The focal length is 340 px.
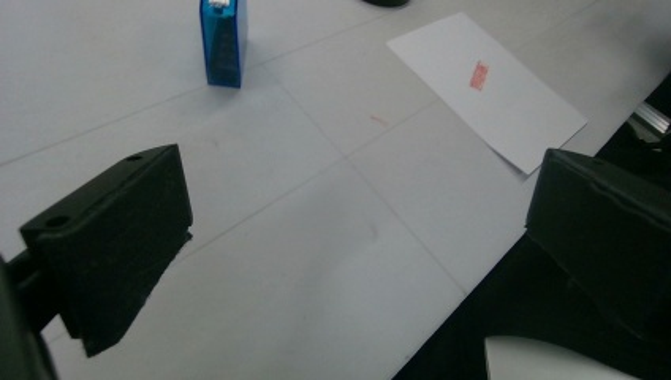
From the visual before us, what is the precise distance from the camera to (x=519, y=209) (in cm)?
22.6

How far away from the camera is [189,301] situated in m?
0.158

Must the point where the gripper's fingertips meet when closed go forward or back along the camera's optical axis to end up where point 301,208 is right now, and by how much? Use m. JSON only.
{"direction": "forward", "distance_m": 0.085}

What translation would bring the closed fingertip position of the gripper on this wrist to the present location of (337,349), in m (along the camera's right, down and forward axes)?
(-0.004, 0.080, 0.055)

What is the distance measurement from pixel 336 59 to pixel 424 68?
0.073 m

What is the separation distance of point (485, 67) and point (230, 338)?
279 mm

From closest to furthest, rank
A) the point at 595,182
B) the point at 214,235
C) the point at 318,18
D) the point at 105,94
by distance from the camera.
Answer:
1. the point at 595,182
2. the point at 214,235
3. the point at 105,94
4. the point at 318,18

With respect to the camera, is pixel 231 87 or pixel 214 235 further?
pixel 231 87

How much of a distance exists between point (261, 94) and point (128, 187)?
0.171m

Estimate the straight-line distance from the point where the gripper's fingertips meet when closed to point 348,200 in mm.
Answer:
95

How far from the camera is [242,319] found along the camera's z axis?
0.159 metres

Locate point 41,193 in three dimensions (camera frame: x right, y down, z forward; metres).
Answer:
(-0.144, 0.002, 0.167)

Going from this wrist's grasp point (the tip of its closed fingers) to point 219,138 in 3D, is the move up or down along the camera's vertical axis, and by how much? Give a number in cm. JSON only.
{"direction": "up", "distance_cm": 2.6}

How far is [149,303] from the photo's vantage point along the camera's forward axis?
0.507 ft

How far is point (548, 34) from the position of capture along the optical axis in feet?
1.104

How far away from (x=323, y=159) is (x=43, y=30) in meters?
0.192

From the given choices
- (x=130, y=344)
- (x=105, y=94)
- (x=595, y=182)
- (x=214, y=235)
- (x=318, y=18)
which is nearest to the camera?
(x=595, y=182)

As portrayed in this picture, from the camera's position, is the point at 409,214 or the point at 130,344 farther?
the point at 409,214

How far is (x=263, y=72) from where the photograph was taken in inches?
9.27

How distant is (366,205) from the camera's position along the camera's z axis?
0.203 metres

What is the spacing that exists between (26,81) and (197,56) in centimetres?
9.4

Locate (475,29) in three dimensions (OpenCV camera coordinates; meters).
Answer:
(0.129, -0.148, 0.314)

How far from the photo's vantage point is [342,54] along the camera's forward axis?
260mm

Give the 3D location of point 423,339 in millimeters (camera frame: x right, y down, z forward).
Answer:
(44, 76, 173)

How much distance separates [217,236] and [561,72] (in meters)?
0.327

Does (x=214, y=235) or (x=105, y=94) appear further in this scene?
(x=105, y=94)

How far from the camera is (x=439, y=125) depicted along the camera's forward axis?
9.71 inches
